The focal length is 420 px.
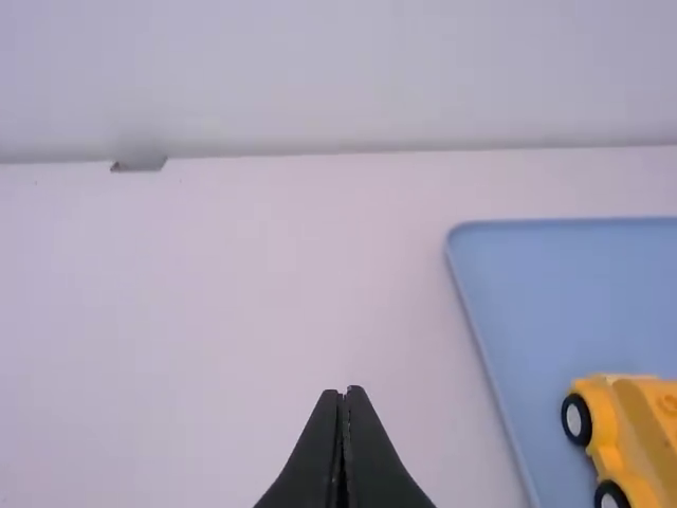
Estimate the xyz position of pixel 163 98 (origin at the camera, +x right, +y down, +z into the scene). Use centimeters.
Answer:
(-21.9, -19.8, 51.1)

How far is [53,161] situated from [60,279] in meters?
0.289

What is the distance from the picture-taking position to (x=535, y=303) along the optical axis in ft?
1.078

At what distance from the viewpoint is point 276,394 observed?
27.5 centimetres

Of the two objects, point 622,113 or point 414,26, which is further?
point 622,113

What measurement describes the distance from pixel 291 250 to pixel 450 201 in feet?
0.597

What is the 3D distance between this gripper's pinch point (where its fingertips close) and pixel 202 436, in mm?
194

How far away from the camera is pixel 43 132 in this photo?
0.536m

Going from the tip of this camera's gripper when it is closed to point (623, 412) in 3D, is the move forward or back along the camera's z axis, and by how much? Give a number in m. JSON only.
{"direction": "forward", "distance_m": 0.117}

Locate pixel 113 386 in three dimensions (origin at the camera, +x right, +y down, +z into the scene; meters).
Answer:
(-0.154, 0.087, 0.280)

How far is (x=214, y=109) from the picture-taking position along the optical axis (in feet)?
1.708

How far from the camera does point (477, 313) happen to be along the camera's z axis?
0.323m

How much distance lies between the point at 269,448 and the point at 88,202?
362 mm

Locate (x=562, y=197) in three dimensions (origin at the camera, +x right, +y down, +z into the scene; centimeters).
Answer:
(24.3, -6.7, 45.1)

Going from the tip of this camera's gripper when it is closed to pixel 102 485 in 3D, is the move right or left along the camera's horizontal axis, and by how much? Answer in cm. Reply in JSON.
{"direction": "left", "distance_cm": 13.5}

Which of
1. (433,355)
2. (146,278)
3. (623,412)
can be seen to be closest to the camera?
(623,412)

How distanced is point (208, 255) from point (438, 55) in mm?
348

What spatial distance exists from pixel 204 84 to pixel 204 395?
0.385 metres

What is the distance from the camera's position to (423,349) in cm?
30.0

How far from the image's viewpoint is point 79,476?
0.773ft

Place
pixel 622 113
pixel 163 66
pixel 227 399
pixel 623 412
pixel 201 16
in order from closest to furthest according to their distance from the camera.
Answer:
1. pixel 623 412
2. pixel 227 399
3. pixel 201 16
4. pixel 163 66
5. pixel 622 113

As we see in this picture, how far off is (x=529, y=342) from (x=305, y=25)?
0.401 metres

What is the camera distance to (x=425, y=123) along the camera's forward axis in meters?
0.537

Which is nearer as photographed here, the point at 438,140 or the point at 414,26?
the point at 414,26

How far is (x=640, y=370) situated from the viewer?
0.912ft

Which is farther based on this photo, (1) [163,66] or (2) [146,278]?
(1) [163,66]

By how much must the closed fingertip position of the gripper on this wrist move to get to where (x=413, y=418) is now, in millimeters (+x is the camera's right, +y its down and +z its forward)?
(45, 66, 165)
